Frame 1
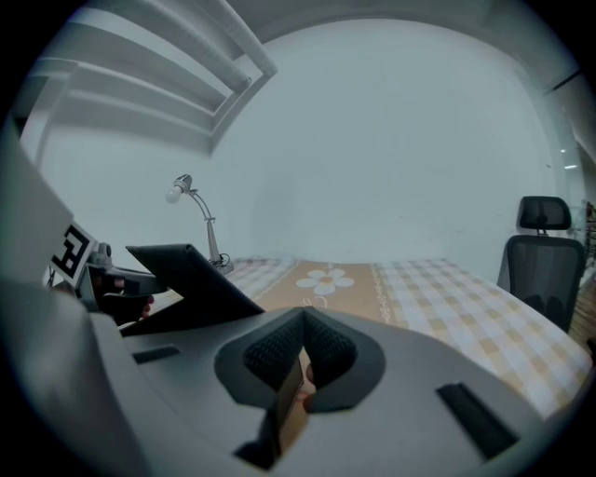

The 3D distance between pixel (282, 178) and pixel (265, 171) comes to 4.1 inches.
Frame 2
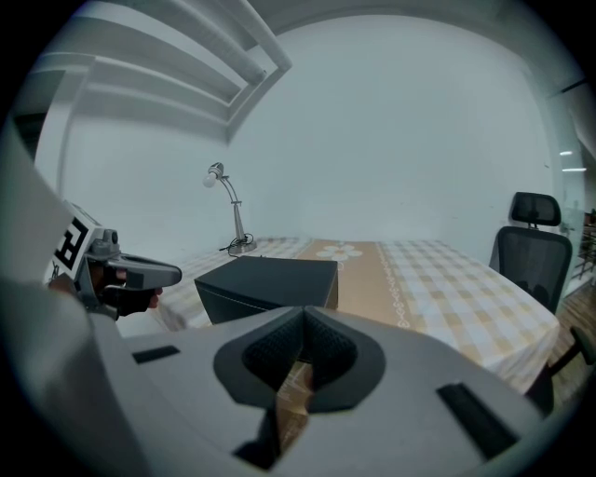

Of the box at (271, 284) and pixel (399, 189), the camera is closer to the box at (271, 284).
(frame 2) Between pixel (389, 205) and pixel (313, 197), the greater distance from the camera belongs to pixel (313, 197).
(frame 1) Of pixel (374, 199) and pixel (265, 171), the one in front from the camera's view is pixel (374, 199).
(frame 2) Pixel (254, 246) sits 27.9 inches from the camera.
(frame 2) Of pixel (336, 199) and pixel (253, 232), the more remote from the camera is pixel (253, 232).
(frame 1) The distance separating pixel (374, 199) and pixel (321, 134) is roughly 14.3 inches.
